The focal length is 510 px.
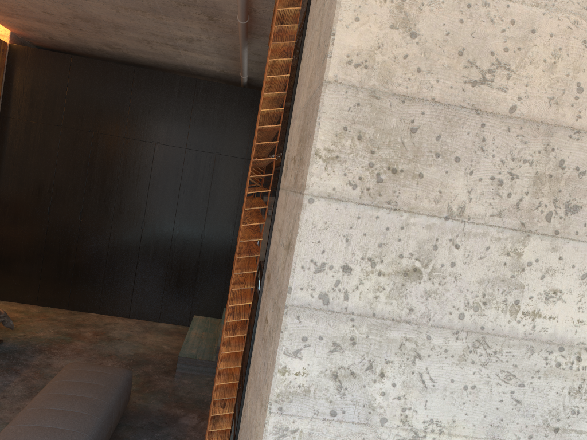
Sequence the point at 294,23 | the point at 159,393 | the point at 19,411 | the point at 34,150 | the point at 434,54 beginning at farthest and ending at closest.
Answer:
the point at 34,150
the point at 159,393
the point at 19,411
the point at 294,23
the point at 434,54

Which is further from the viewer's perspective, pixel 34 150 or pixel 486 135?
pixel 34 150

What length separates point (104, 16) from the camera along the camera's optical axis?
15.2ft

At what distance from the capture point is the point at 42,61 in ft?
19.5

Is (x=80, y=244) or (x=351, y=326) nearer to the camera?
(x=351, y=326)

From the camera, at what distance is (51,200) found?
606 cm

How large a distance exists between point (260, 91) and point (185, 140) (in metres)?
1.09

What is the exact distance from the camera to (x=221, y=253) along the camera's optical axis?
629 centimetres

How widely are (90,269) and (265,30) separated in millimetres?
3674

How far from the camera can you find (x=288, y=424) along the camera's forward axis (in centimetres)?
93

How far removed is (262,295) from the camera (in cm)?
156

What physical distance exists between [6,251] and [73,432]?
3.98 m

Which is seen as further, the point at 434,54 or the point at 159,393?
the point at 159,393

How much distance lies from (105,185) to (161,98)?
49.0 inches

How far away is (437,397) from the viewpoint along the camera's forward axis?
0.95m

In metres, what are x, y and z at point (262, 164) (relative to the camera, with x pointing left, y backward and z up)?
(0.12, -2.00, 0.22)

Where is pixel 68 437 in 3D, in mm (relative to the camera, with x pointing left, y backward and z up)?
(1226, -2770, -1189)

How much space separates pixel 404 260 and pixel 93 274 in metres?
5.91

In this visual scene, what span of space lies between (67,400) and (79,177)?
11.6ft

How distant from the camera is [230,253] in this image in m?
6.31

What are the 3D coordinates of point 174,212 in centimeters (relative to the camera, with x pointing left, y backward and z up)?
(145, -621, 9)

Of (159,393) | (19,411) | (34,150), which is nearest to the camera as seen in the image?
(19,411)

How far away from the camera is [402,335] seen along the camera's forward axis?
36.7 inches
